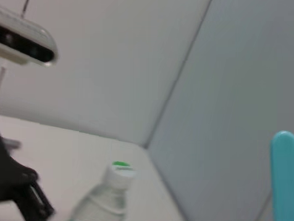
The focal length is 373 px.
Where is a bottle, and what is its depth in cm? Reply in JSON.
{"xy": [102, 207], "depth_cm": 40.6}
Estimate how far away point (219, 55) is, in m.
0.773
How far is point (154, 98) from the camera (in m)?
0.897
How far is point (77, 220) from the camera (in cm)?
40.4
